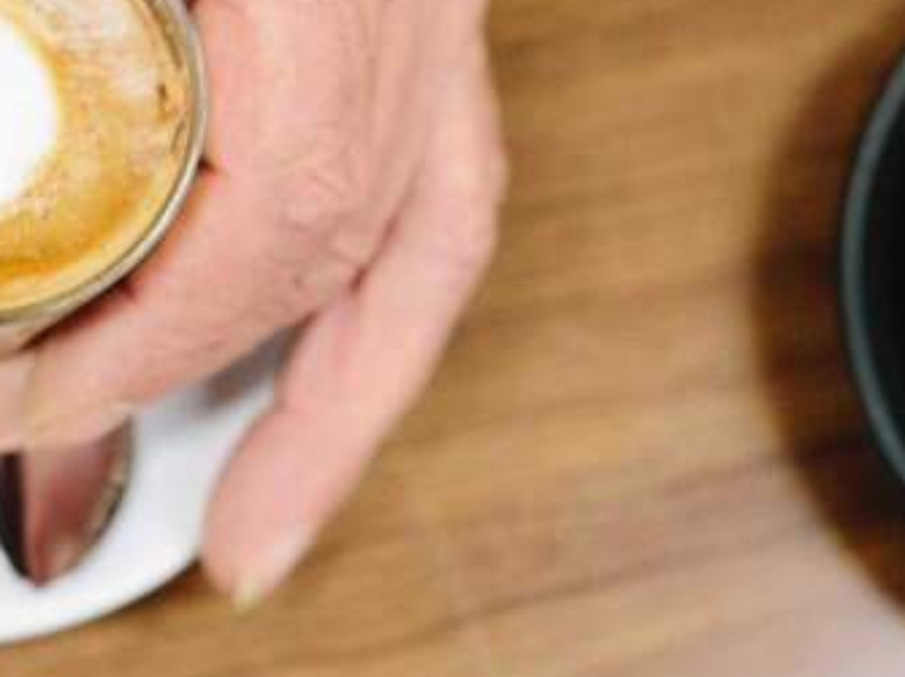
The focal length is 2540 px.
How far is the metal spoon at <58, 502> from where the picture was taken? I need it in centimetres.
42.4 cm.

